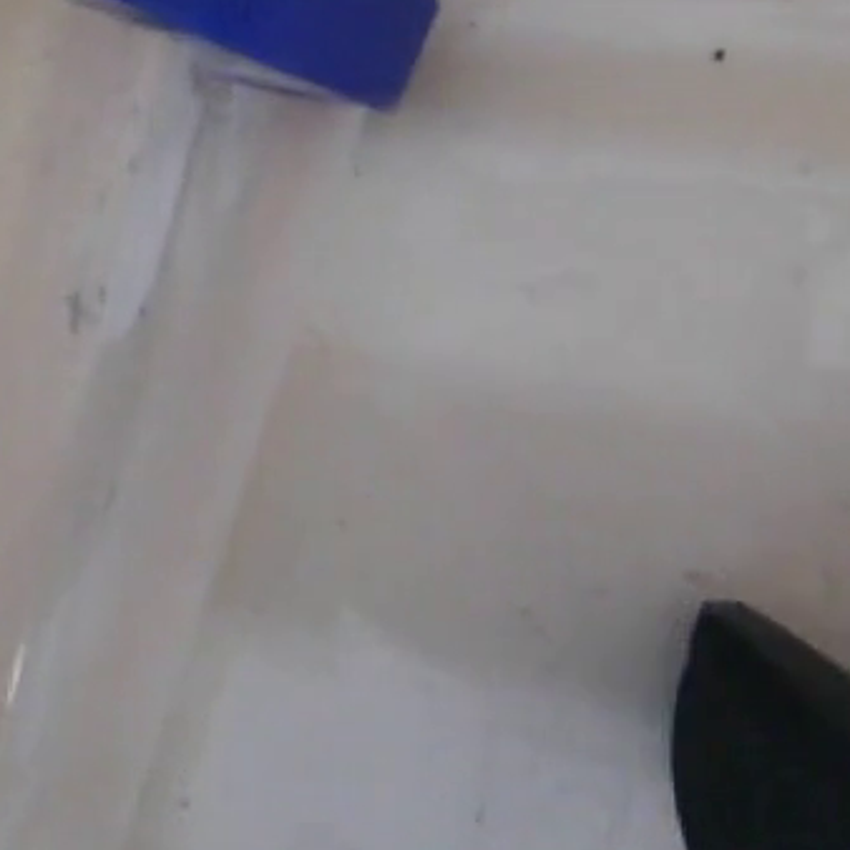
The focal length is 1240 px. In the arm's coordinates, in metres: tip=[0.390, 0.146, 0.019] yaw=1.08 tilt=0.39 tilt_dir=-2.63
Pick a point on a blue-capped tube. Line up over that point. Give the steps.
Blue-capped tube: at (149, 496)
Where the gripper would land: (331, 638)
Offset right in the picture ≈ -0.021 m
Offset up in the picture ≈ 0.014 m
Picture right, in the arm's axes = (cos(yaw), sin(yaw)) = (cos(1.08), sin(1.08)) = (0.471, 0.882)
Picture up, in the arm's axes = (-sin(yaw), cos(yaw)) = (-0.882, 0.471)
Move = offset right × picture right + offset up × picture up = -0.021 × (0.471, 0.882) + 0.014 × (-0.882, 0.471) = (-0.022, -0.012) m
New position = tip + move = (0.390, 0.146) + (-0.022, -0.012) = (0.368, 0.134) m
Length of the move = √((-0.022)² + (-0.012)²) = 0.025 m
Lined up already (within 0.02 m)? 0.025 ≥ 0.02, so no
